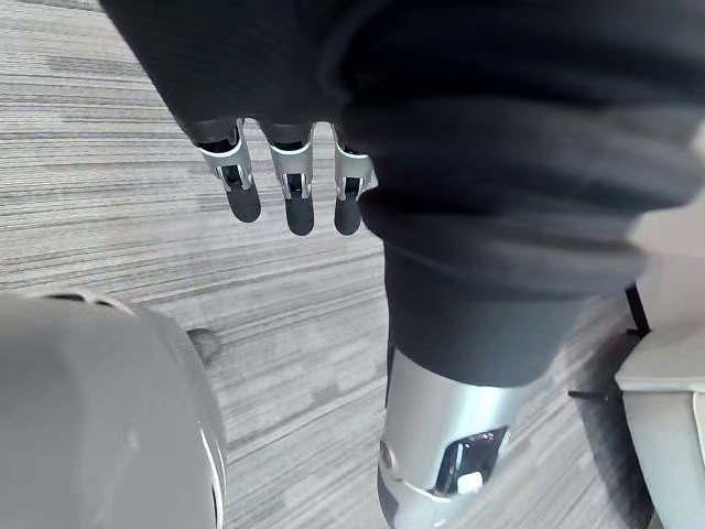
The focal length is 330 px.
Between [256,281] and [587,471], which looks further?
[587,471]

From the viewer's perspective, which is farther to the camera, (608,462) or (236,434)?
(608,462)

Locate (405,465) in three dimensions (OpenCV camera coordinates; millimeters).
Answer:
(10, 45, 80)

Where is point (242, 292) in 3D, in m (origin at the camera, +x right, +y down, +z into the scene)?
(-0.221, 0.031, 0.619)

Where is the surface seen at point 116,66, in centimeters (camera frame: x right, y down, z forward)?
(-42.4, -36.1, 57.3)

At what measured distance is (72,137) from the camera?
522 millimetres

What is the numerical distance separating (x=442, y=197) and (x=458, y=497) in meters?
0.090

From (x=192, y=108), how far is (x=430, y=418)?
81mm

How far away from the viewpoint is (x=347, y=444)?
2.241ft

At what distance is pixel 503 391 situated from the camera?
0.218 ft

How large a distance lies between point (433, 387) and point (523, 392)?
1.9 centimetres

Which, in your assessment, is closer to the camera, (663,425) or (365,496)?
(365,496)

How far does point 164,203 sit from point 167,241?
0.225ft

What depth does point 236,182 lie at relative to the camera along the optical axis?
0.145 m

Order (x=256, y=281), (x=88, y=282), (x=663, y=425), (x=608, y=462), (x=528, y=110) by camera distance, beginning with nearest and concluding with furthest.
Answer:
(x=528, y=110), (x=88, y=282), (x=256, y=281), (x=663, y=425), (x=608, y=462)

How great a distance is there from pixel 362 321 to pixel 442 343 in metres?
0.700

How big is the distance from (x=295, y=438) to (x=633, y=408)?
1.029 metres

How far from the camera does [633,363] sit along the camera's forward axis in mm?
1073

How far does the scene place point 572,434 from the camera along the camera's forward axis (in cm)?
113.2

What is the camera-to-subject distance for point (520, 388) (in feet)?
0.222

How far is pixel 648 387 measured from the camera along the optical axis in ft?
3.244

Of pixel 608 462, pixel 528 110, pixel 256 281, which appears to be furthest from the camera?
pixel 608 462

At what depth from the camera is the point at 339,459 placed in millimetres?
668
